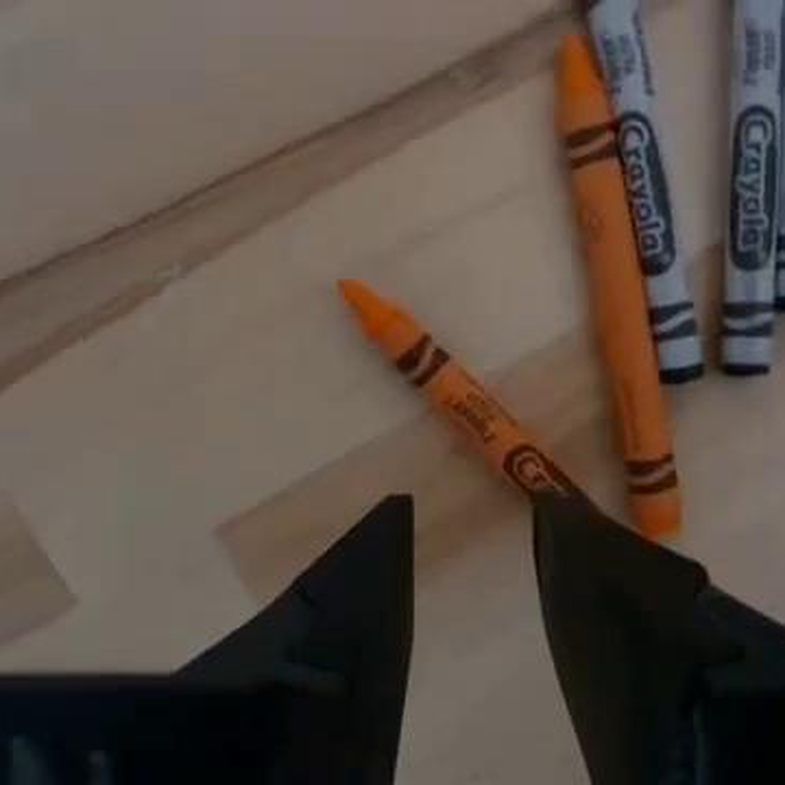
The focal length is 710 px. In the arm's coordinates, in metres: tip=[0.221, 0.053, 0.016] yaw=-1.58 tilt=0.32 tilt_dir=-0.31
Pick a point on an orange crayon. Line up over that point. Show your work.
Orange crayon: at (448, 382)
Where the gripper would land: (456, 489)
Gap right in the picture ≈ -0.002 m
Gap up in the picture ≈ 0.021 m
Picture right, in the arm's axes = (cos(yaw), sin(yaw)) = (cos(-1.58), sin(-1.58)) = (-0.009, -1.000)
Picture up, in the arm's axes = (-sin(yaw), cos(yaw)) = (1.000, -0.009)
Move = gap right × picture right + gap up × picture up = -0.002 × (-0.009, -1.000) + 0.021 × (1.000, -0.009) = (0.021, 0.002) m
Goal = tip + move = (0.221, 0.053) + (0.021, 0.002) = (0.242, 0.055) m
Length of the move = √(0.021² + 0.002²) = 0.021 m
Already lined up (within 0.02 m)? 0.021 ≥ 0.02, so no
